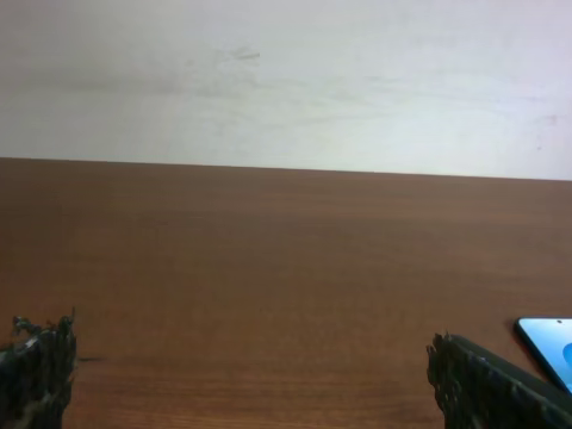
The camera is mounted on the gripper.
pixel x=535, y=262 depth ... 44 cm
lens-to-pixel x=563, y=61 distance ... 55 cm
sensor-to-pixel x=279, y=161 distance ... 62 cm
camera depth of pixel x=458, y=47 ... 54 cm
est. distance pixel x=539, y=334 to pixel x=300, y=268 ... 21 cm
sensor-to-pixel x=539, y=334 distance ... 34 cm
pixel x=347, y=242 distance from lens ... 46 cm
